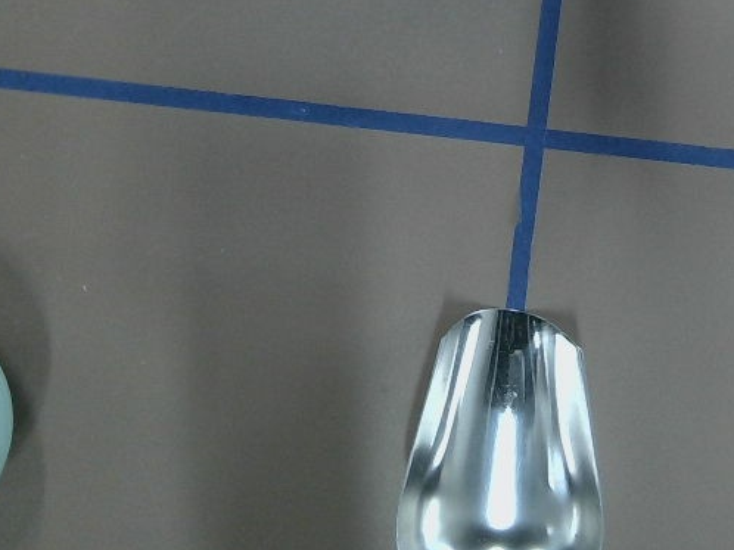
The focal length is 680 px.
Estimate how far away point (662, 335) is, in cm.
35.6
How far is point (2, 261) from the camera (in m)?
0.347
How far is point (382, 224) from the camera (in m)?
0.350
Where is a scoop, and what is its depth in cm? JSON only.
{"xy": [501, 519], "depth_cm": 32.5}
